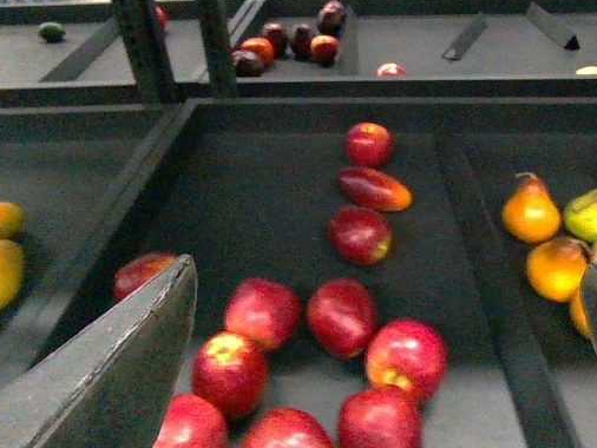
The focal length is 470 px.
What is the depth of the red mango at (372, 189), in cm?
77.7
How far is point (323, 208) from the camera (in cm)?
78.5
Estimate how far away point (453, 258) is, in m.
0.68
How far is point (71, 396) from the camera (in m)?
0.06
